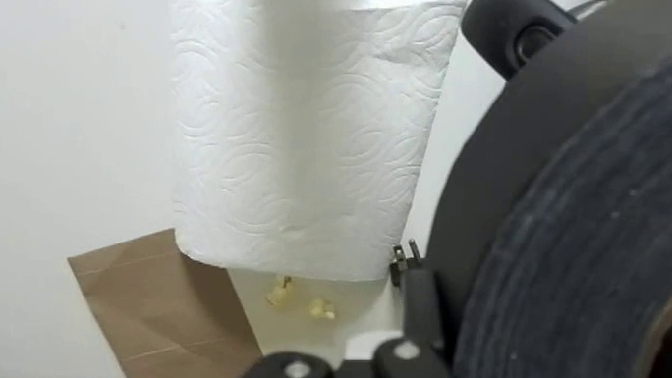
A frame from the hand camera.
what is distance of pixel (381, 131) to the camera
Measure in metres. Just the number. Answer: 0.472
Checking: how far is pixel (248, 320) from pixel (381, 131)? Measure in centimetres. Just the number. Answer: 17.9
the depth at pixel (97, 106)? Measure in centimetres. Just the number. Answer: 48.7
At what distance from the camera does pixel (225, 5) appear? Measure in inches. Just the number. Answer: 17.7
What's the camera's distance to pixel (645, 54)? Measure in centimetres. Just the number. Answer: 11.4
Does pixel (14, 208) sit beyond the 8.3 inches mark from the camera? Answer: Yep
